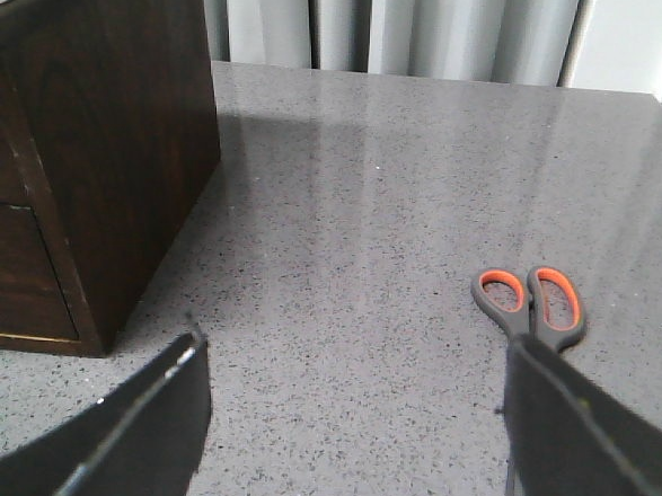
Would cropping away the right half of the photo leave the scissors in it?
no

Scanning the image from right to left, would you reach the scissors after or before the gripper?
before

